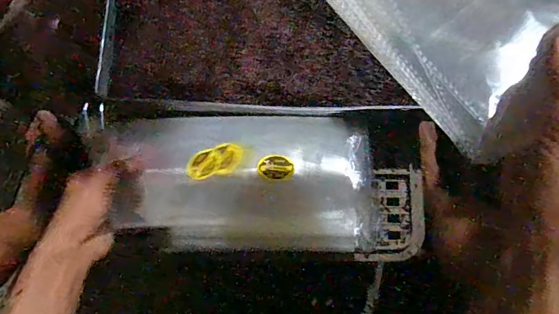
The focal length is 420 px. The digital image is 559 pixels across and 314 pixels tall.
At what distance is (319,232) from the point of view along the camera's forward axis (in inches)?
18.36

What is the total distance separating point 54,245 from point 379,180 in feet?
1.19

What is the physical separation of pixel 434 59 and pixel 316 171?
0.21 metres

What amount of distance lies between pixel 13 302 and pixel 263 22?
398 millimetres

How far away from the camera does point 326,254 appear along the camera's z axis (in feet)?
1.51

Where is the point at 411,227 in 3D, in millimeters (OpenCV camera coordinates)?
(164, 87, 518)

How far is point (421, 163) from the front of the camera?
529 millimetres

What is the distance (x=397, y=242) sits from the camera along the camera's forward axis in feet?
1.69

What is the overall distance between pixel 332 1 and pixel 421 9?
0.06 m

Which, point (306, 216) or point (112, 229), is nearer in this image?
point (112, 229)

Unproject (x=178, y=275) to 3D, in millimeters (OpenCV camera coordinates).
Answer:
(-110, 129, 453)

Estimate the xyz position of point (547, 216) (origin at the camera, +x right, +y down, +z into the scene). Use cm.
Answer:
(15.7, 3.5, 24.4)

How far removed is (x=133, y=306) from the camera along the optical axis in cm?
42.8

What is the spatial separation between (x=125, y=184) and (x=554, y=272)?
1.235 ft

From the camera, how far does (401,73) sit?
28.5 cm

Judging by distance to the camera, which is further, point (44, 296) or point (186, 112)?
point (186, 112)

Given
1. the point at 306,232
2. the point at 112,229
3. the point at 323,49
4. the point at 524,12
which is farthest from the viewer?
the point at 323,49

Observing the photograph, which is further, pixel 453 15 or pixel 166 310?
pixel 166 310

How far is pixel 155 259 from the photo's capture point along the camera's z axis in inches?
17.57

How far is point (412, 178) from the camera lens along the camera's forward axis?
52.7 centimetres

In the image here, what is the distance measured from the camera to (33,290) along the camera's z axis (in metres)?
0.35

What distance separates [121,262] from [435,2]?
0.37m

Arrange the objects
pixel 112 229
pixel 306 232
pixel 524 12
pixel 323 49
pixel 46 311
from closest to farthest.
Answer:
pixel 524 12, pixel 46 311, pixel 112 229, pixel 306 232, pixel 323 49
